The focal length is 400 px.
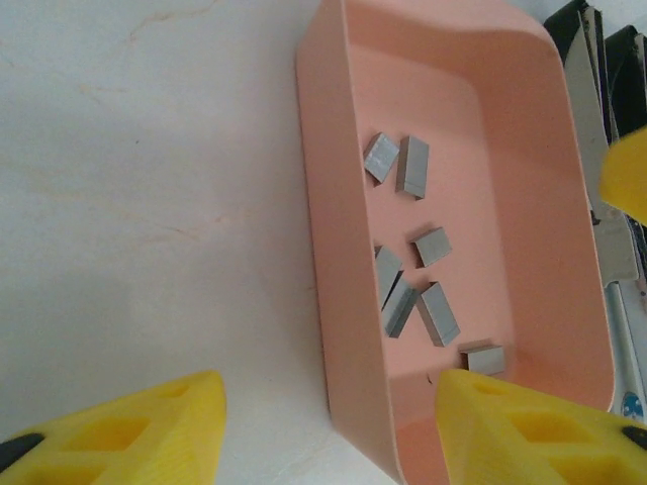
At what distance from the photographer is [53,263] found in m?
0.108

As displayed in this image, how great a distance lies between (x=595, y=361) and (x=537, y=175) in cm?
9.1

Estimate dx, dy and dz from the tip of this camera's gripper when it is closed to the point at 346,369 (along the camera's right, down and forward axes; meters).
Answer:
(0.006, 0.006, 0.035)

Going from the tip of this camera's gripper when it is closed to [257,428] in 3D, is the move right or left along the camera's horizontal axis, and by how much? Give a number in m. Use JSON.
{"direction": "left", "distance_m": 0.024}

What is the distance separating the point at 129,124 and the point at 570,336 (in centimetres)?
20.4

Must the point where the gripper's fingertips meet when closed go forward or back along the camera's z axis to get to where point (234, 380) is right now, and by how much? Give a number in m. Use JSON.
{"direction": "forward", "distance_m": 0.035}

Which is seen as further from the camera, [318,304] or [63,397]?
[318,304]

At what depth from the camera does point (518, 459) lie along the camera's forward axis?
5.7 cm

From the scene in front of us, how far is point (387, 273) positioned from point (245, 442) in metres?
0.080

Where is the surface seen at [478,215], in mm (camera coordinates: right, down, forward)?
(80, -14, 205)

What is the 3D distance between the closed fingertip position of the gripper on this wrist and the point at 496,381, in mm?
37

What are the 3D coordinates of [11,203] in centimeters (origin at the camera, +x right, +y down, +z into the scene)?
(-8.3, -1.0, 10.5)

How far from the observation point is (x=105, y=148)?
11.9cm

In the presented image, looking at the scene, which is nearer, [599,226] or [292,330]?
[292,330]

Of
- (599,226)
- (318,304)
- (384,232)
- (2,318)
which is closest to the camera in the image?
(2,318)

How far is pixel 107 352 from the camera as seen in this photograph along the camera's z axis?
0.366 ft

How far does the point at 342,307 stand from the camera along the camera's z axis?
5.06 inches

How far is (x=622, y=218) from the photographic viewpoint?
0.785 ft

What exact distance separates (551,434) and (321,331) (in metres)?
0.085

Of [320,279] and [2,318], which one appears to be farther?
[320,279]

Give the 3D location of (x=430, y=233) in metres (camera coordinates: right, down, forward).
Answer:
(0.047, -0.004, 0.177)

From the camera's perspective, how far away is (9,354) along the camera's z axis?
0.100 m

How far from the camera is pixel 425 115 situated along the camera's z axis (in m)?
0.194

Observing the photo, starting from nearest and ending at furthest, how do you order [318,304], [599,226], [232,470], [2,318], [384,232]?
[2,318] < [232,470] < [318,304] < [384,232] < [599,226]

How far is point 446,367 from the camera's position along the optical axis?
178 millimetres

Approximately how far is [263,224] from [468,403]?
0.301ft

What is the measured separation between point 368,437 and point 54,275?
0.100 meters
